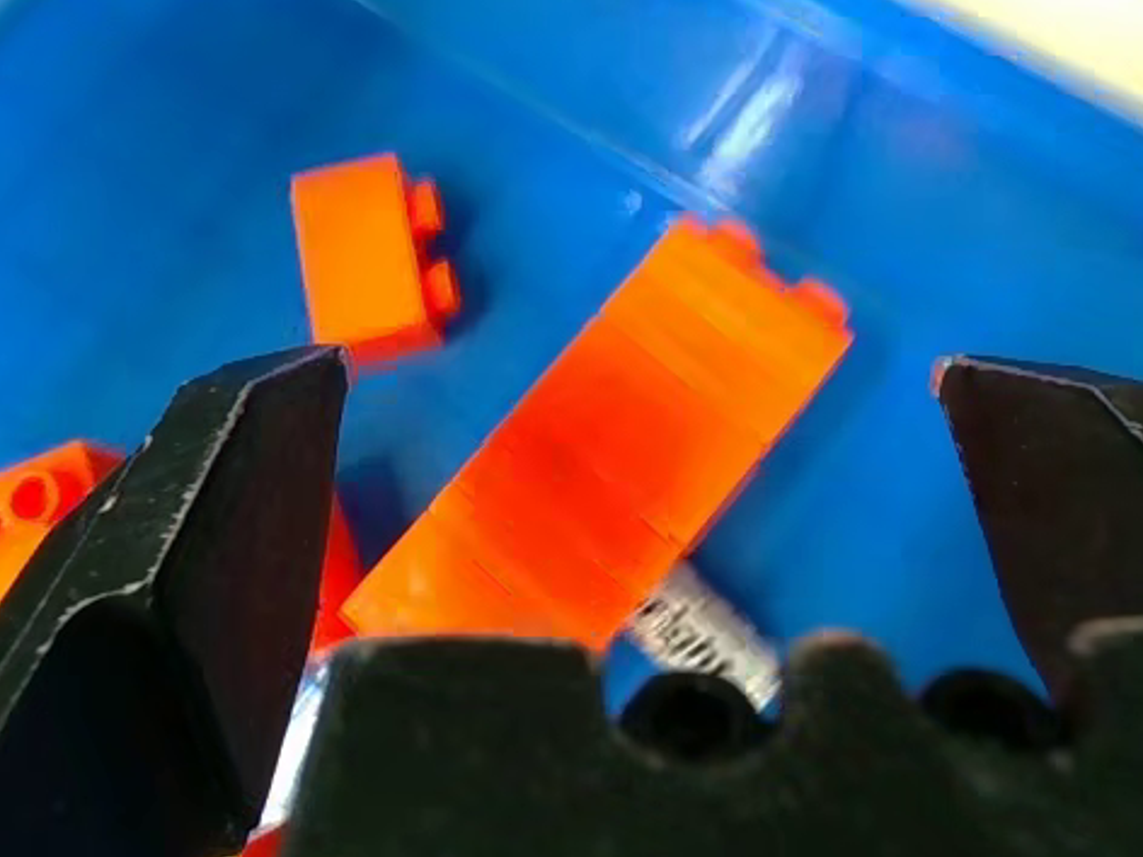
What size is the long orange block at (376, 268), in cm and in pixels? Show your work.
True span ~ 3.3 cm
Edge pixels: (354, 160), (394, 355)
Apparent span = sqrt((394 - 354)**2 + (355 - 160)**2) = 199 px
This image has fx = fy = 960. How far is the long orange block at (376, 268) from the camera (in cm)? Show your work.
Distance from the camera = focal length * true span / apparent span = 960 * 3.3 / 199 = 15.9 cm
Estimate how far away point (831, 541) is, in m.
0.149
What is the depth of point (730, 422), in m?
0.130
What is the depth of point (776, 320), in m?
0.134
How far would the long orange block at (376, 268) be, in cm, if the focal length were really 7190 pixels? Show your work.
Distance from the camera = focal length * true span / apparent span = 7190 * 3.3 / 199 = 119.2 cm
